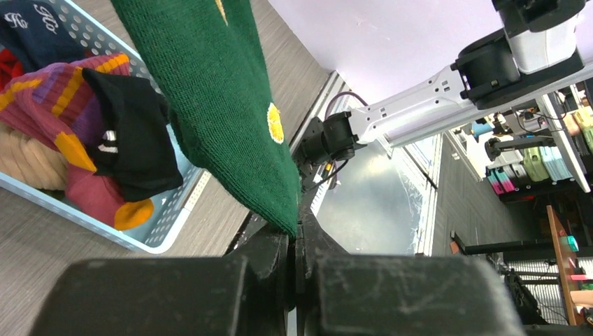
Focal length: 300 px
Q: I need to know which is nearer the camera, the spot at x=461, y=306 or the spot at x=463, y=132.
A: spot at x=461, y=306
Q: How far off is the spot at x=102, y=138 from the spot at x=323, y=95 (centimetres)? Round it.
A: 57
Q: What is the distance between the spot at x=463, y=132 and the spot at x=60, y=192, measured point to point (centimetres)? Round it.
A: 150
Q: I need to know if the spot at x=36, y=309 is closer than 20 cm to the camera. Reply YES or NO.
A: NO.
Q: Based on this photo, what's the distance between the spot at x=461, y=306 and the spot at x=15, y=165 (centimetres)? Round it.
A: 41
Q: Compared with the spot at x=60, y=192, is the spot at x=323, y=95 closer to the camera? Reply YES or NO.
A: NO.
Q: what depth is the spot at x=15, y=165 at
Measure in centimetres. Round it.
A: 31
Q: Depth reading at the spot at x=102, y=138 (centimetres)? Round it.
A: 34
